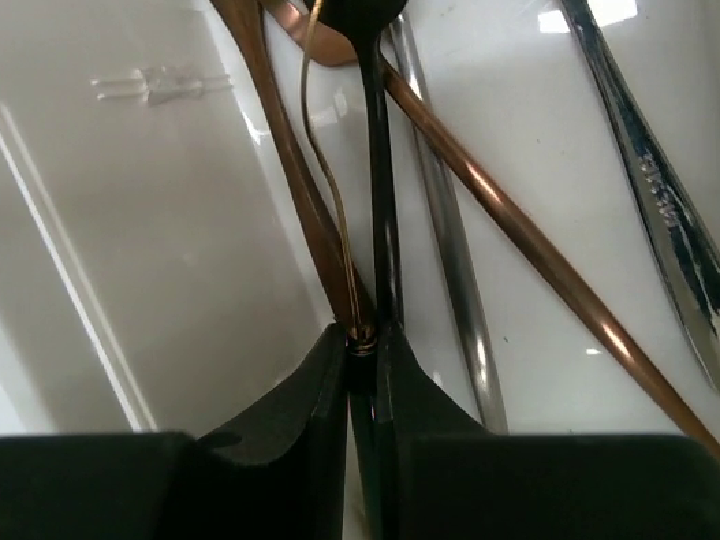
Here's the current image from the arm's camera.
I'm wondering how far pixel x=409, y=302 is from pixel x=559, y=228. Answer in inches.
The 3D distance between pixel x=559, y=228 and pixel x=409, y=302 comes to 1.9 in.

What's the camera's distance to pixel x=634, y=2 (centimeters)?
The depth of pixel x=634, y=2 is 11.7 cm.

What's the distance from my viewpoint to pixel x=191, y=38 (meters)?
The camera is separated from pixel x=191, y=38 by 0.144 m.

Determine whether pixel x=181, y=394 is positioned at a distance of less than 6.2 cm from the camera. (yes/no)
No

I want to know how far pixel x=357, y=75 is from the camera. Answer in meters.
Looking through the camera, pixel x=357, y=75 is about 0.144 m away.

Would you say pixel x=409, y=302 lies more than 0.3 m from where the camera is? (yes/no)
No

